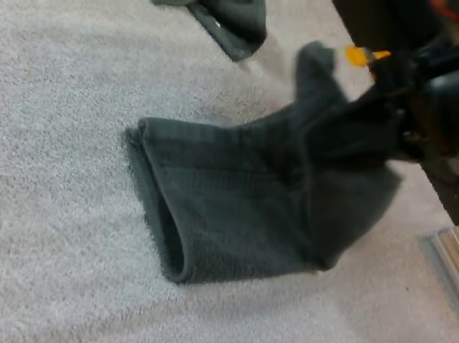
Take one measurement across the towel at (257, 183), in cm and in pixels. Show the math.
Actual span ≈ 14.7 cm
Opposite edges: (152, 231), (355, 140)
Span in the image = √((355 - 152)² + (231 - 140)²) = 222 px
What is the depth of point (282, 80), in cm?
51.2
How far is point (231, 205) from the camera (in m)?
0.417
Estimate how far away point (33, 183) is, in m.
0.329
